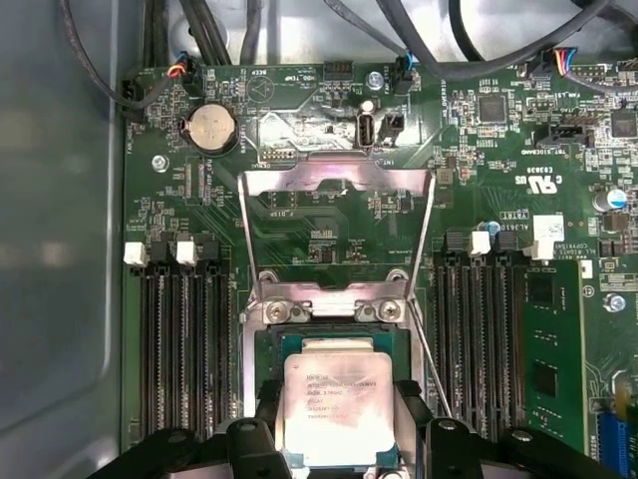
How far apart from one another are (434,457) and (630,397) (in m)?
0.112

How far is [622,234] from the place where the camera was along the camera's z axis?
0.169 meters

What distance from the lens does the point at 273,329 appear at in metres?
0.165

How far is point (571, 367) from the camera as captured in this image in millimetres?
137

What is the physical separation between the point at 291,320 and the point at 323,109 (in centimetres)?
9.2

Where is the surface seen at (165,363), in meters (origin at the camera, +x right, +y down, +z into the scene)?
(-0.063, 0.050, 0.165)

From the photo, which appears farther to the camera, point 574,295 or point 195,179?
point 195,179

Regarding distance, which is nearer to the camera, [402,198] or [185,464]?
[185,464]

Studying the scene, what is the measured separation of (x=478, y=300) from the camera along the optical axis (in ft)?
0.542

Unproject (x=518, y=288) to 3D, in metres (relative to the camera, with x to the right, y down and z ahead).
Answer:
(0.083, 0.018, 0.162)

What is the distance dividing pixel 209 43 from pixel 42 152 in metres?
0.097

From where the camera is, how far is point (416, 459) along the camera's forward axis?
0.373ft

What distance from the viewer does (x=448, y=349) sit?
165 millimetres

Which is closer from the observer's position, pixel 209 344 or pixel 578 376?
pixel 578 376

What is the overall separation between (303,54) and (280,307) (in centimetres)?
12.0

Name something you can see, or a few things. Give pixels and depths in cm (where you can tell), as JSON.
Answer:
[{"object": "cpu cover", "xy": [339, 171]}, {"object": "circuit board", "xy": [330, 215], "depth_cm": 17.1}]

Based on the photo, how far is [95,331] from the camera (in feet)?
0.503

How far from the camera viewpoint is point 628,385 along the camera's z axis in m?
0.164
